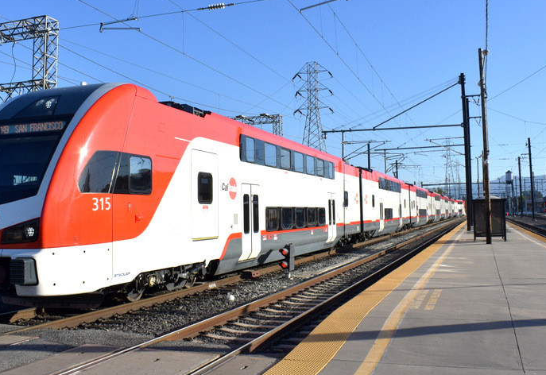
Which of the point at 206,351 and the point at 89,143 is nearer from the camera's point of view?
the point at 206,351

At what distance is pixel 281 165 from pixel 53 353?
32.6ft

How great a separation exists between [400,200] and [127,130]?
3149 cm

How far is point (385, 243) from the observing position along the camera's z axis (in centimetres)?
2859

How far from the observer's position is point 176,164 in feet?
32.3

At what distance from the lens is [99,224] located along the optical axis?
783cm

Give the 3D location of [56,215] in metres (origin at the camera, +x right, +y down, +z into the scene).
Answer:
(-2.93, 0.38, 7.26)

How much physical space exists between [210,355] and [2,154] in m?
4.66

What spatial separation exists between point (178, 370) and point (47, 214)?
301cm

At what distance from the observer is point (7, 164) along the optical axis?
8035 millimetres

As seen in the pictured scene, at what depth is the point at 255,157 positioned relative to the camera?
13.6 metres

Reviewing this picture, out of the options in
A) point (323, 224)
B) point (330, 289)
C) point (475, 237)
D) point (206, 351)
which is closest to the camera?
point (206, 351)

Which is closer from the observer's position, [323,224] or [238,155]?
[238,155]

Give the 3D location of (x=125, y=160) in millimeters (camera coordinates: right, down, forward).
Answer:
(-2328, -421, 8412)

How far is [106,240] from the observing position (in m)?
7.94

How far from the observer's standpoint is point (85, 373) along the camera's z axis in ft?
18.1

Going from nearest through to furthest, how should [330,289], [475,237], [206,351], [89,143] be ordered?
[206,351]
[89,143]
[330,289]
[475,237]

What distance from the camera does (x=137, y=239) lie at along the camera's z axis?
8615mm

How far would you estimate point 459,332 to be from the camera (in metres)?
6.73

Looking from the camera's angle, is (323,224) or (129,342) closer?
(129,342)

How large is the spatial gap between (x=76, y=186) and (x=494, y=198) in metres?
21.1

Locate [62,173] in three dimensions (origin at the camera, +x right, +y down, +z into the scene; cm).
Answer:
(-292, -19, 739)

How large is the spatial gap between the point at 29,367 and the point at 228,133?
287 inches
